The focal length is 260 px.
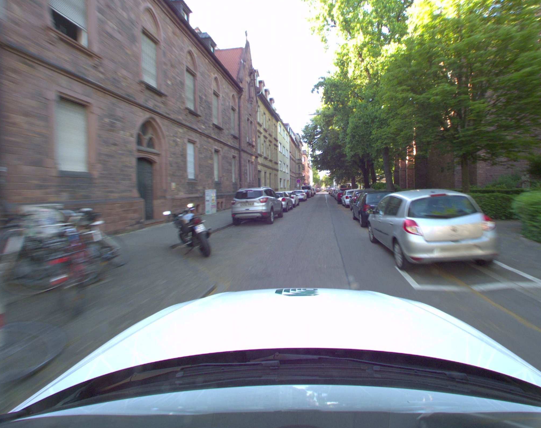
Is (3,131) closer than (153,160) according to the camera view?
Yes

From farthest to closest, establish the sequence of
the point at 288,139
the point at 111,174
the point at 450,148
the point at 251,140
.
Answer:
1. the point at 288,139
2. the point at 251,140
3. the point at 450,148
4. the point at 111,174

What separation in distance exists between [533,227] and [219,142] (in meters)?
15.7

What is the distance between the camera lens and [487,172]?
20.0m

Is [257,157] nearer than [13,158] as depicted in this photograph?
No

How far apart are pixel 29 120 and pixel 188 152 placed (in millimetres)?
7558

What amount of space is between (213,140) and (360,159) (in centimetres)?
2534

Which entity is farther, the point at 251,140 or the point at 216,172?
the point at 251,140

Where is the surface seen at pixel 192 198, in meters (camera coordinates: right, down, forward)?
(-3.94, -0.82, 13.67)

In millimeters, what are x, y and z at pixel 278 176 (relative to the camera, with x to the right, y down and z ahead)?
(1221, -5453, 37314)

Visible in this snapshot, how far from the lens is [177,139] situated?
1249cm

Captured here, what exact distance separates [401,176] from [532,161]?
141ft

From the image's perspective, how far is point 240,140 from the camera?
826 inches

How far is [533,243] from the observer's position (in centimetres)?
589

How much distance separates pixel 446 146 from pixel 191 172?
14.3 meters

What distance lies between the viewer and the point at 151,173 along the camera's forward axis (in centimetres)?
1152

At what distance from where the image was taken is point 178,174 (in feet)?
41.5

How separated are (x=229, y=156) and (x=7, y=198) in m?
13.7

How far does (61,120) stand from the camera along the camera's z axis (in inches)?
289

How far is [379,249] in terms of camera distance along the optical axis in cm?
659

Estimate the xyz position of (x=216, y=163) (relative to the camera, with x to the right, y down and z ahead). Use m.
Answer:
(-3.49, -3.33, 17.24)

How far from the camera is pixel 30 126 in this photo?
21.3ft

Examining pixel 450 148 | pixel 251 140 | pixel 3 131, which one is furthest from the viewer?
pixel 251 140
